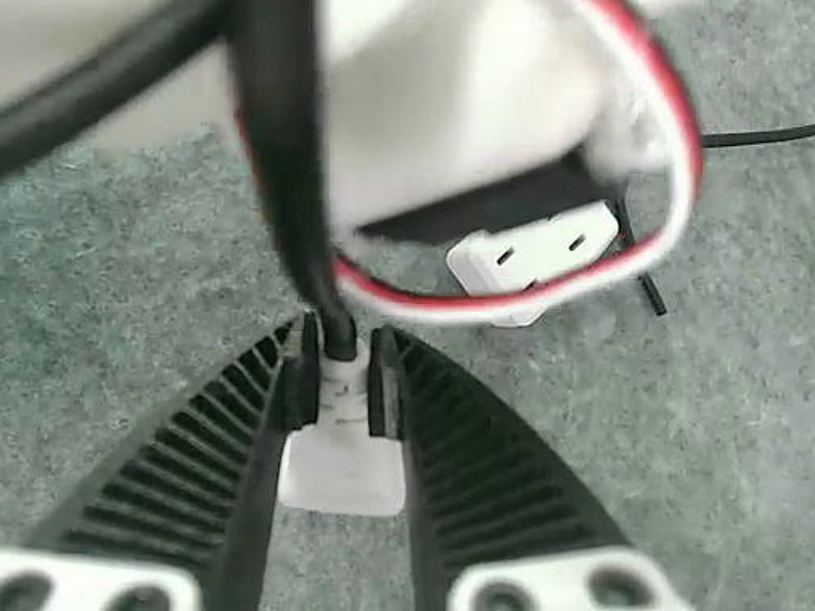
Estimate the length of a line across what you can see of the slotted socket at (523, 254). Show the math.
True span ~ 5.2 cm
Edges: (454, 272), (616, 232)
Span in the image = sqrt((616 - 454)**2 + (272 - 232)**2) = 167 px
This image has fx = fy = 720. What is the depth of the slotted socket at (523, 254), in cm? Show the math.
Distance = focal length * true span / span in the image = 720 * 5.2 / 167 = 22.4 cm
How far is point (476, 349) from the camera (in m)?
0.23
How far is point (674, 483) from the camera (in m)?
0.23
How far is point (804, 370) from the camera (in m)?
0.25
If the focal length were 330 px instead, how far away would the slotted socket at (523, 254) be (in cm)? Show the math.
Distance = focal length * true span / span in the image = 330 * 5.2 / 167 = 10.3 cm
